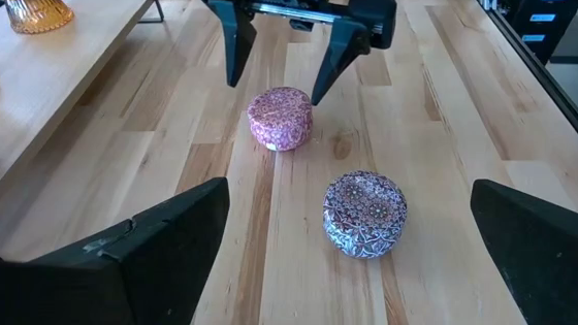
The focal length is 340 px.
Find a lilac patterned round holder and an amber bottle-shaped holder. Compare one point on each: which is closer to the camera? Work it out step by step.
Lilac patterned round holder: pixel (363, 201), depth: about 24.9 cm
Amber bottle-shaped holder: pixel (37, 10), depth: about 41.1 cm
Compare the depths: 24.9 < 41.1
Answer: lilac patterned round holder
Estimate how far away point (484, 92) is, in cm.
40.3
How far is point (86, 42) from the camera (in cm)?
40.0
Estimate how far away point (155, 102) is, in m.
0.391
